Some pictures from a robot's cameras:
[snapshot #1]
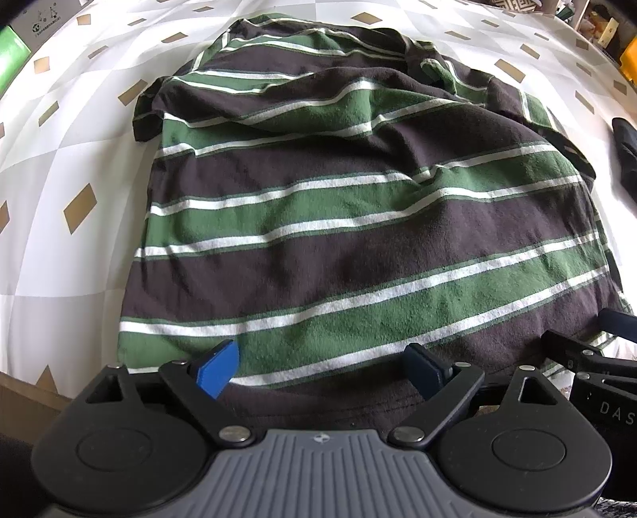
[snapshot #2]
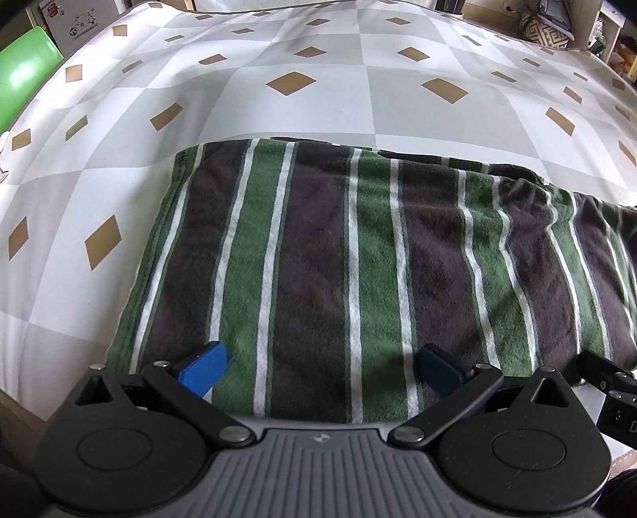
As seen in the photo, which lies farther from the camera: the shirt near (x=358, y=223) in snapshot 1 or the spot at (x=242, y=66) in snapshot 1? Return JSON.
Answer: {"estimate": "spot at (x=242, y=66) in snapshot 1"}
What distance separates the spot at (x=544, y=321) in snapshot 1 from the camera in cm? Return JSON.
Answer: {"estimate_cm": 15.7}
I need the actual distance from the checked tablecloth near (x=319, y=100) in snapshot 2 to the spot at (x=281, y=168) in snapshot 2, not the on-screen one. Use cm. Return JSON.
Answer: {"estimate_cm": 11.1}
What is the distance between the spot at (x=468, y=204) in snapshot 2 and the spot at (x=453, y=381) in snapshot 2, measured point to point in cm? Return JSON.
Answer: {"estimate_cm": 13.0}
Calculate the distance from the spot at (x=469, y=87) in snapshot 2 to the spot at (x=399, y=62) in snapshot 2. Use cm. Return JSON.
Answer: {"estimate_cm": 14.6}
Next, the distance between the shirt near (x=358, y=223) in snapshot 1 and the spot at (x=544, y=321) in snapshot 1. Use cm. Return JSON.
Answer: {"estimate_cm": 14.5}
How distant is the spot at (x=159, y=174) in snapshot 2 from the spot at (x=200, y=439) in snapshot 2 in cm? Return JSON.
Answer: {"estimate_cm": 27.0}
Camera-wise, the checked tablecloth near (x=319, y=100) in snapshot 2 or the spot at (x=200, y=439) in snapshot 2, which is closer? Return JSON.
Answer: {"estimate": "spot at (x=200, y=439) in snapshot 2"}
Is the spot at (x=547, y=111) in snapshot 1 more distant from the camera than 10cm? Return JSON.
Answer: {"estimate": true}
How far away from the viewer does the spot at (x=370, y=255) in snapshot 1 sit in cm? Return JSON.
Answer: {"estimate_cm": 17.3}
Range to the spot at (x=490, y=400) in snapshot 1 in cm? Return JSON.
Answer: {"estimate_cm": 8.0}
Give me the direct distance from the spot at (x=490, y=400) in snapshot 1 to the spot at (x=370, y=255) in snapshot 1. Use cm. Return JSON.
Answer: {"estimate_cm": 11.0}
